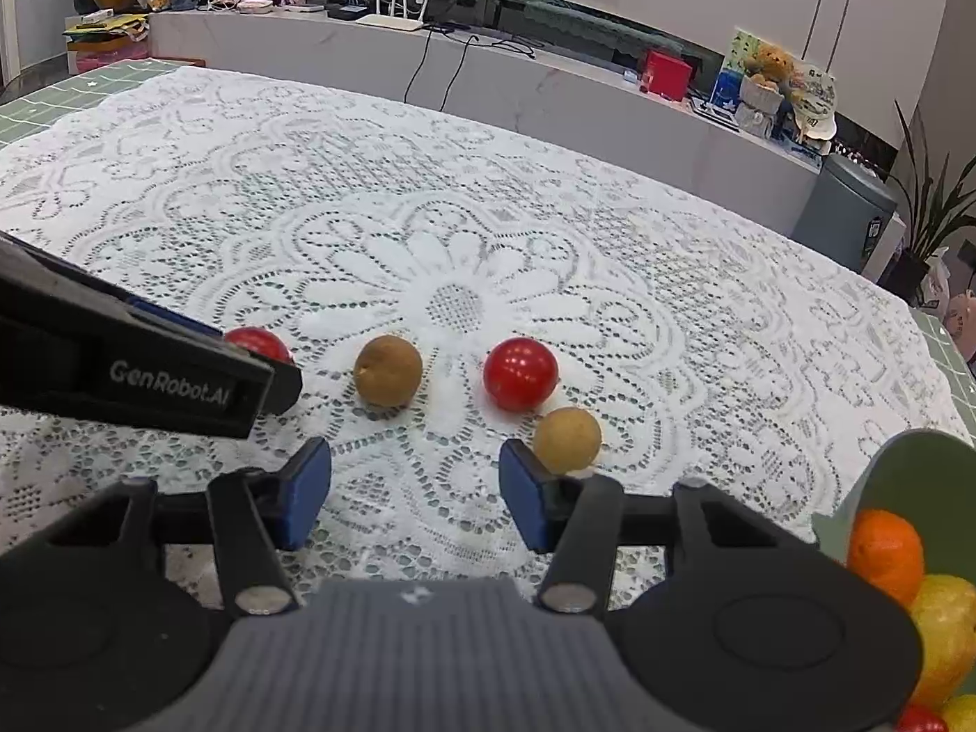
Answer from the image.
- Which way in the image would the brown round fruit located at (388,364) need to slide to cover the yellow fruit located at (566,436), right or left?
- right
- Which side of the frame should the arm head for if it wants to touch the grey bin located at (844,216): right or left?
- right
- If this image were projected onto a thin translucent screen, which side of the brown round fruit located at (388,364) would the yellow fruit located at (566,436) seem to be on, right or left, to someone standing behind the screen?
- left
